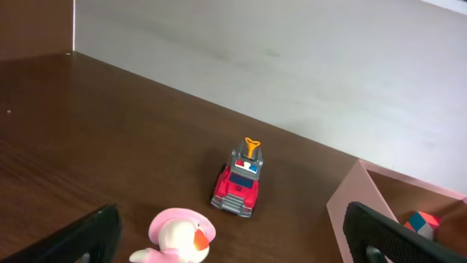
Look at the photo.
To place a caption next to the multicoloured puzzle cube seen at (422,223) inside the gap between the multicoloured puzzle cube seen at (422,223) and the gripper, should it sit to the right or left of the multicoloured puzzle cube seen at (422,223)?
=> left
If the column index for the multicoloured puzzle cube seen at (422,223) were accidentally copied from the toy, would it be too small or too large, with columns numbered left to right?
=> too small
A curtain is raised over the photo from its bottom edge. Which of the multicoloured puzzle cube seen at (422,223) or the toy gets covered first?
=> the multicoloured puzzle cube
